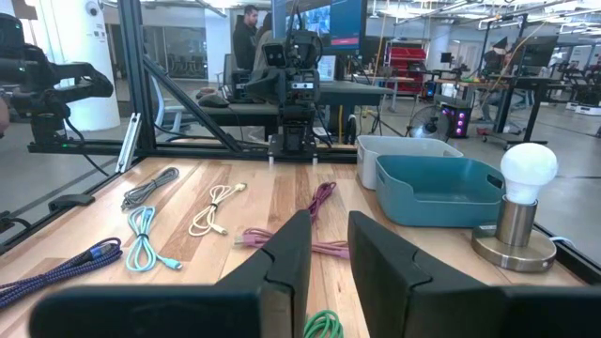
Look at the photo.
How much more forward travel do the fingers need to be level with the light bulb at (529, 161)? approx. 25.4 centimetres
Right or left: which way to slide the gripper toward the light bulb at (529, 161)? right
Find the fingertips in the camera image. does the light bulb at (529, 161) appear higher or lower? higher
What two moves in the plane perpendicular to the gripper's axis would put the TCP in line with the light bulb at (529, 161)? 26.5 centimetres to the right / 6.3 centimetres down
